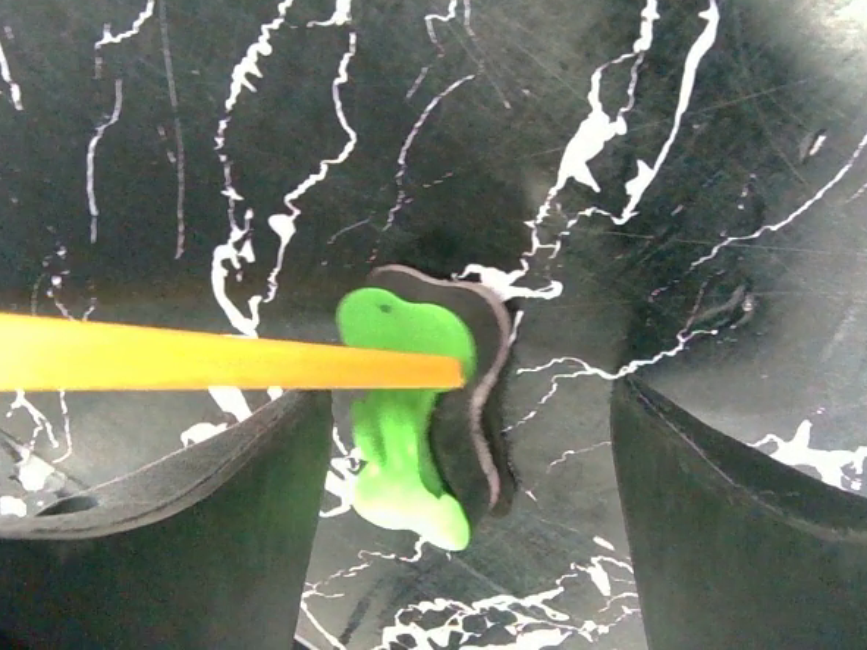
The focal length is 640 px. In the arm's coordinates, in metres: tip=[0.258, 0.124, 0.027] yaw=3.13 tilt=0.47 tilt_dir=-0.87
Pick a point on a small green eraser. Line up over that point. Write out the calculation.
Small green eraser: pixel (402, 499)
Going straight down, the gripper lands at: (445, 379)
Gap right in the picture ≈ -0.010 m
Gap up in the picture ≈ -0.034 m
Picture right, in the arm's axes = (cos(yaw), sin(yaw)) = (cos(3.13), sin(3.13)) = (-1.000, 0.012)
Picture up, in the arm's axes = (-sin(yaw), cos(yaw)) = (-0.012, -1.000)
Move = gap right * picture right + gap up * picture up = -0.010 * (-1.000, 0.012) + (-0.034) * (-0.012, -1.000) = (0.010, 0.034) m
Goal = tip + move = (0.258, 0.124) + (0.010, 0.034) = (0.268, 0.158) m
Distance to move = sqrt(0.010^2 + 0.034^2) = 0.035 m
Lined up already (within 0.02 m)? 0.035 >= 0.02, so no
